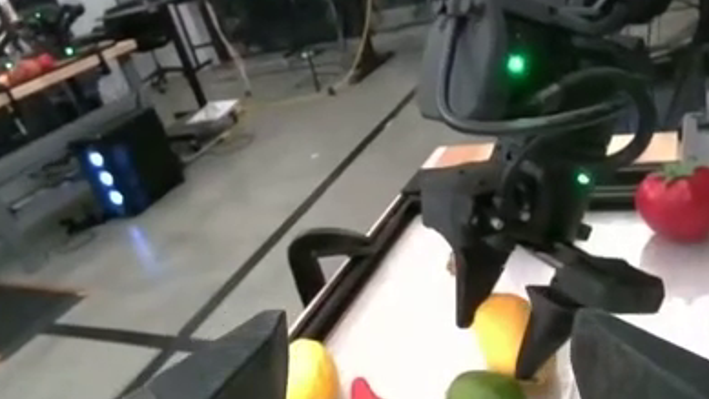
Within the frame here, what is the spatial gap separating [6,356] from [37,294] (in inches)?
19.88

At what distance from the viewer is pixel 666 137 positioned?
26.92 inches

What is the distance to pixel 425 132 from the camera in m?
3.391

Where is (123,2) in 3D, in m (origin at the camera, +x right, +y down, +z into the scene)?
(-1.547, -1.313, 4.087)

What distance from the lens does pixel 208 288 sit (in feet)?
8.100

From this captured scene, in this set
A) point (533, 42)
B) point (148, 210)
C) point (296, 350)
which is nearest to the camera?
point (533, 42)

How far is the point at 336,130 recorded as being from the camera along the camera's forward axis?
12.639 feet

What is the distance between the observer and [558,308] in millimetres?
353

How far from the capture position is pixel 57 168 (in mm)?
3602

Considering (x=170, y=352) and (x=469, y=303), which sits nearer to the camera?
(x=469, y=303)

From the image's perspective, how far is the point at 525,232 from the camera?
343 millimetres

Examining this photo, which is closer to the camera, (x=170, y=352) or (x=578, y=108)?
(x=578, y=108)

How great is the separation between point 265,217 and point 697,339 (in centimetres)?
265.4

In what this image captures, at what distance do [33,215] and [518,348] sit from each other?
3.588 m

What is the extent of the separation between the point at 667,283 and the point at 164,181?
3.514m

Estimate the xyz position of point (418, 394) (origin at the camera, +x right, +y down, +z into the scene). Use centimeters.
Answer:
(4.9, 14.9, 43.9)

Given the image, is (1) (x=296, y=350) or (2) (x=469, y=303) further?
(1) (x=296, y=350)

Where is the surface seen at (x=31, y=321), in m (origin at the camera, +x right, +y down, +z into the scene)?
(-1.437, 0.548, 2.640)

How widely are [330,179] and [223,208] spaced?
605mm

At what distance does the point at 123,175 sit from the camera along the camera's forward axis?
3.442 meters

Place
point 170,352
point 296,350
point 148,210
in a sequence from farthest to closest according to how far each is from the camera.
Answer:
point 148,210 > point 170,352 > point 296,350

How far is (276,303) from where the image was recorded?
2.214 metres

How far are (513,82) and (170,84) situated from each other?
18.273 feet
